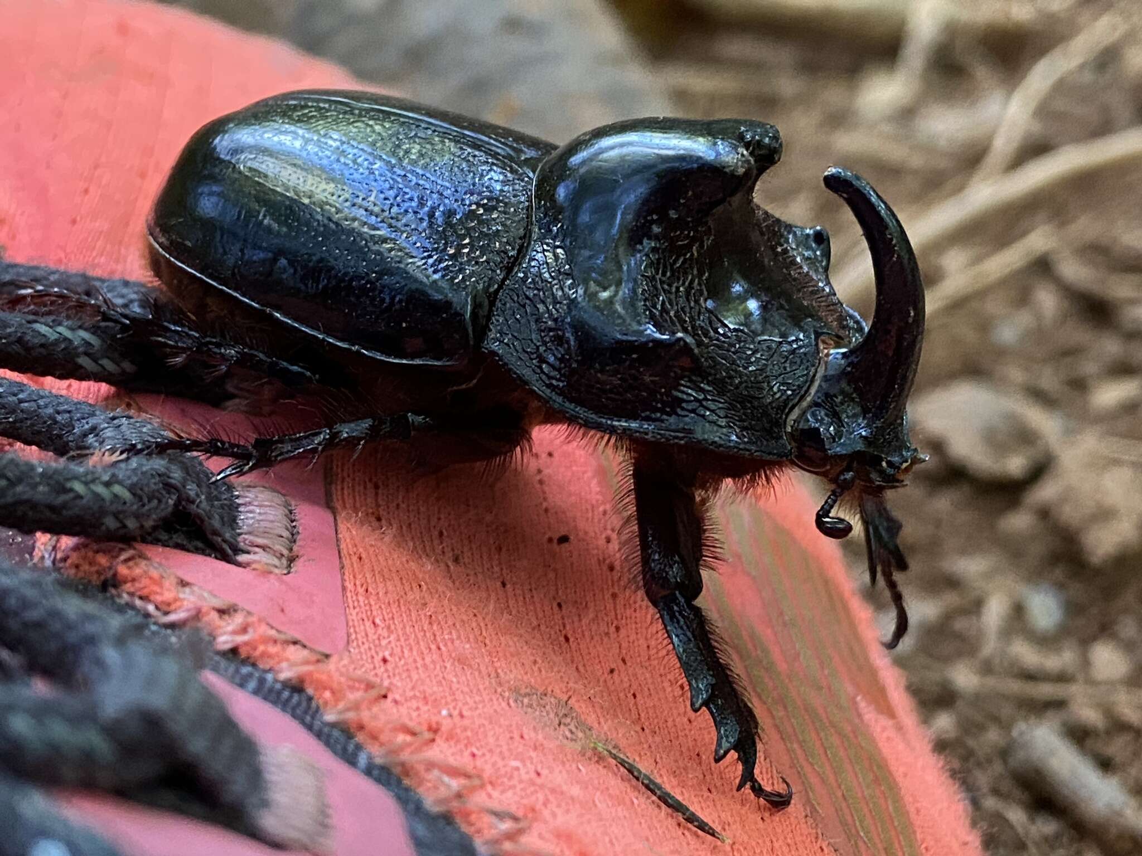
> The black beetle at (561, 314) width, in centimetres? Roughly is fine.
approx. 2 cm
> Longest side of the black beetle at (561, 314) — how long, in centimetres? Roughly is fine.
approx. 4 cm
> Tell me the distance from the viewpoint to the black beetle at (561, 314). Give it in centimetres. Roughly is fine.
approx. 7 cm
